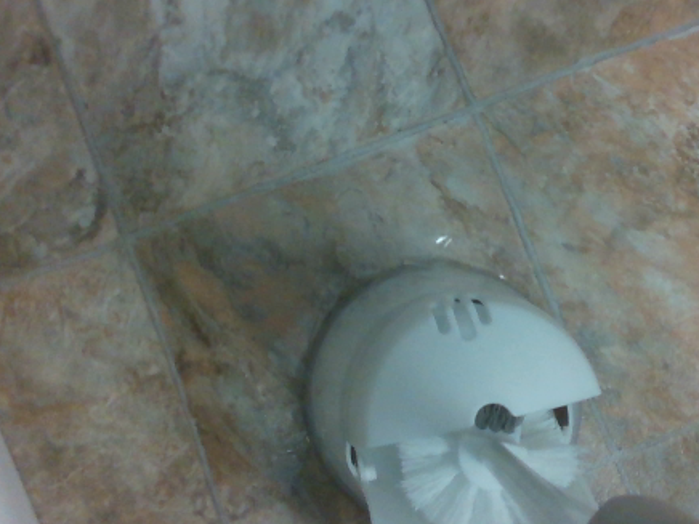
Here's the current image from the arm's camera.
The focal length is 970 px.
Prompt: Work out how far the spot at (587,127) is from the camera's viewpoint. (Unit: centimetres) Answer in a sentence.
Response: The spot at (587,127) sits 47.3 cm from the camera.

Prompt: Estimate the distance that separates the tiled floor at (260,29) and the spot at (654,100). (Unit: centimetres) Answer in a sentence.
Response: Measured in 3D, the distance from the tiled floor at (260,29) to the spot at (654,100) is 19.8 cm.

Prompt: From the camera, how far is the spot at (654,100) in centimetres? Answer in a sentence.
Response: The distance between the lens and the spot at (654,100) is 47.6 cm.

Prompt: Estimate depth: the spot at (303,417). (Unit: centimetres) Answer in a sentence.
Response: The spot at (303,417) lies at roughly 45.1 cm from the camera.

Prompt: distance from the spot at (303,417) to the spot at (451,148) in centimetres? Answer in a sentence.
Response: The spot at (303,417) and the spot at (451,148) sit about 14.5 cm from each other.

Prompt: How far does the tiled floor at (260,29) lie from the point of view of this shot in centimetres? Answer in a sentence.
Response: The picture puts the tiled floor at (260,29) at a depth of 46.7 cm.

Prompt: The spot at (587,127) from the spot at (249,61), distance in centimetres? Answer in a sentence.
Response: The distance of the spot at (587,127) from the spot at (249,61) is about 16.8 cm.

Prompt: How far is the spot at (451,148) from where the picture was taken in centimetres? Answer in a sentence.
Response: In this image, the depth of the spot at (451,148) is roughly 46.8 cm.

